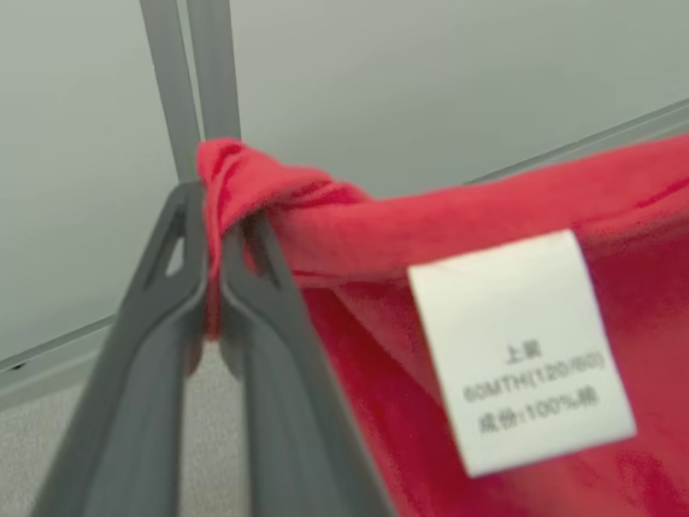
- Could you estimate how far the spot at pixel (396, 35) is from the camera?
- Maybe 0.603 meters.
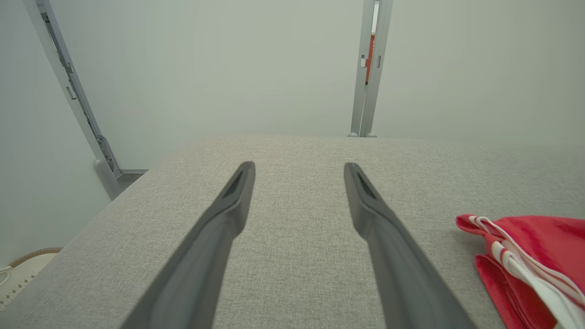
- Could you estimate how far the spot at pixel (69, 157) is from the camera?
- Maybe 0.593 meters.
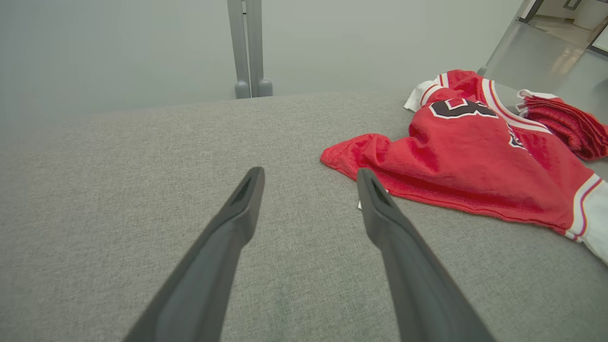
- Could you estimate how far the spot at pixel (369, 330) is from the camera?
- Maybe 0.164 meters.
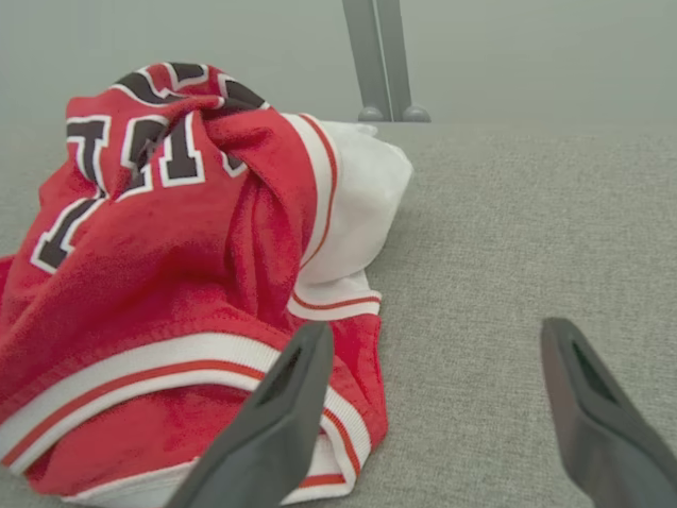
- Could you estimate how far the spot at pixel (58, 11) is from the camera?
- Maybe 0.871 meters.
